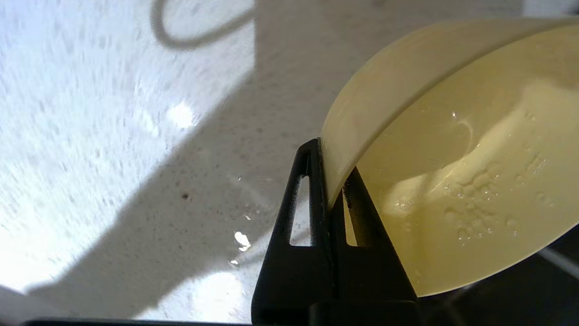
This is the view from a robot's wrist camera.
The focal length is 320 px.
Input: What's the camera depth reading for the spot at pixel (307,43) in inches? Answer in JSON.
Output: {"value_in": 7.7}
Input: Work out whether the yellow bowl at (462,181) or the spot at pixel (0,172) is the more distant one. Answer in JSON.
Output: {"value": "spot at pixel (0,172)"}
Input: Say which is nearer to the lens: the spot at pixel (110,119) or the spot at pixel (546,119). Answer in JSON.
Output: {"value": "spot at pixel (546,119)"}
Input: I want to know how far the yellow bowl at (462,181) is from the spot at pixel (0,172). Give it in inches. Answer in JSON.
Output: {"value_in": 11.4}
